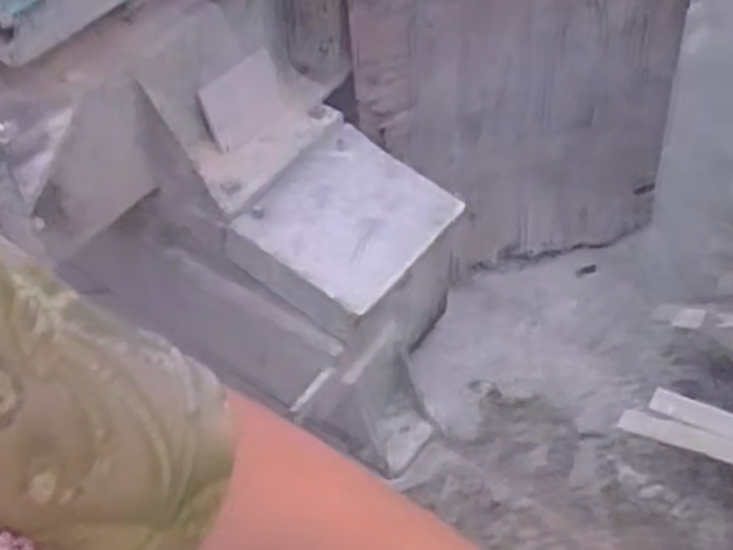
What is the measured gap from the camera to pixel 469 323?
1613 millimetres

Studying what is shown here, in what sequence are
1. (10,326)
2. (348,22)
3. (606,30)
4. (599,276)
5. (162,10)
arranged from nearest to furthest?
1. (10,326)
2. (162,10)
3. (348,22)
4. (606,30)
5. (599,276)

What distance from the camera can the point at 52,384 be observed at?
0.235 m

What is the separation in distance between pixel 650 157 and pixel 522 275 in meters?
0.323

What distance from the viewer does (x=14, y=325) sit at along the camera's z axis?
23.4 cm

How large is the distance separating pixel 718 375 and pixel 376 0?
2.741 ft

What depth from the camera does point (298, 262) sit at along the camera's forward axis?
48.01 inches

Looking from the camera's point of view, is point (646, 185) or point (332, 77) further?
point (646, 185)

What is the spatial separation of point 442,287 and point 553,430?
0.965ft

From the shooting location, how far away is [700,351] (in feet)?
5.008

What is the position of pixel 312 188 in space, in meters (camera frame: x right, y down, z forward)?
(-0.076, -0.123, 1.299)

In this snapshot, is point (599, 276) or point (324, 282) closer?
point (324, 282)

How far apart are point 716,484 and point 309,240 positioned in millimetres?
721

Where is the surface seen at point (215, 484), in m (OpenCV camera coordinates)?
(-0.043, 0.060, 0.263)

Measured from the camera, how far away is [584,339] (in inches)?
61.53

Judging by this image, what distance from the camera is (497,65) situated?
4.632 ft

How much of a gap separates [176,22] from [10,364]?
39.55 inches

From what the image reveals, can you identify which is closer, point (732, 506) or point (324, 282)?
point (324, 282)

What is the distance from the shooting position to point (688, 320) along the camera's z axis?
1.218m

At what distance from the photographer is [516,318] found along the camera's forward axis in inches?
63.39

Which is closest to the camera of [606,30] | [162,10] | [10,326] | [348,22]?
[10,326]

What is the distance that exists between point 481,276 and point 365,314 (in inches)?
21.18

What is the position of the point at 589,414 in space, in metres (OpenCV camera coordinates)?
(0.368, 0.230, 1.486)
